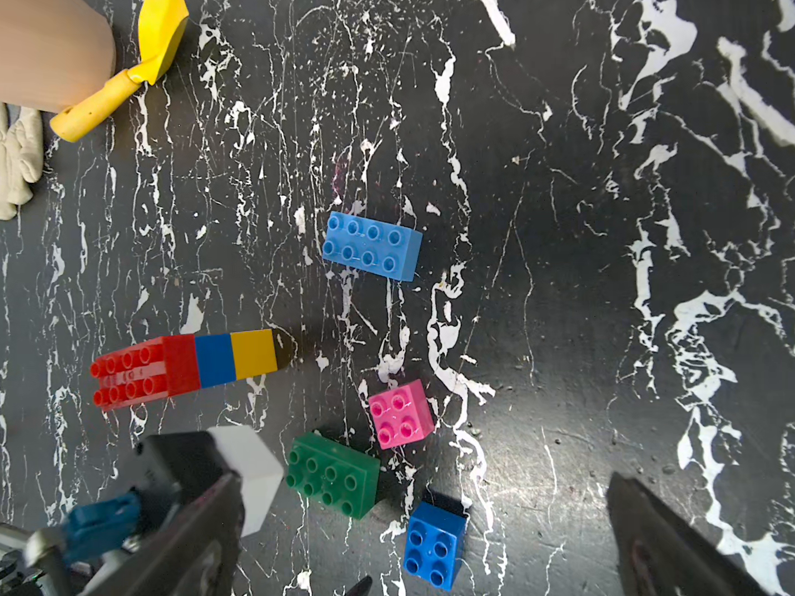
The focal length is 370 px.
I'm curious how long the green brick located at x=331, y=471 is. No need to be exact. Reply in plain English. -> It measures roughly 7 centimeters.
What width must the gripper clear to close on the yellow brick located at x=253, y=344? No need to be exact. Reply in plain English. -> Probably around 3 centimeters.
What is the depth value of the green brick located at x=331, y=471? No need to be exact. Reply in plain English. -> It's about 25 centimeters away.
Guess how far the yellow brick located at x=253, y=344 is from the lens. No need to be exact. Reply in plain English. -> 28 centimeters, roughly.
